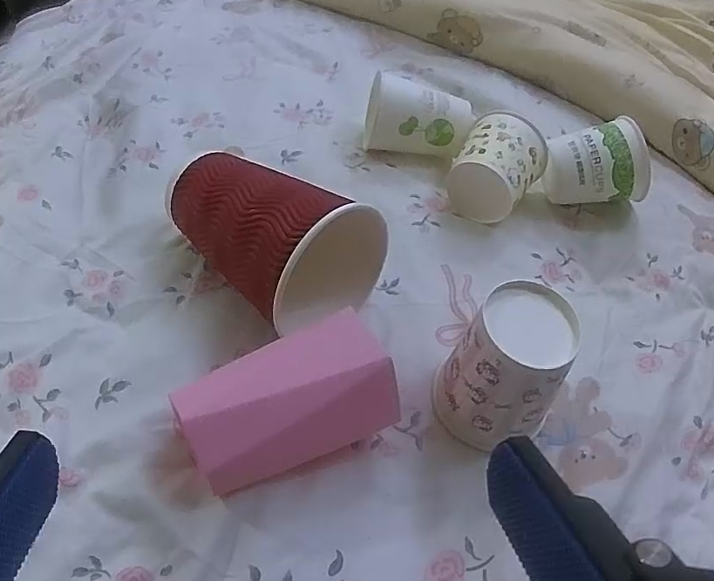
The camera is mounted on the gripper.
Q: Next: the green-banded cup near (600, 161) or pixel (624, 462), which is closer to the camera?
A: pixel (624, 462)
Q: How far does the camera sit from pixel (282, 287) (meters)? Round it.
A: 0.26 m
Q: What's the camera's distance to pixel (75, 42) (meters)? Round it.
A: 0.51 m
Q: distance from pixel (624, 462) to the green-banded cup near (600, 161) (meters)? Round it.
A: 0.23 m
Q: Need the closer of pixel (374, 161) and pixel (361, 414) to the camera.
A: pixel (361, 414)
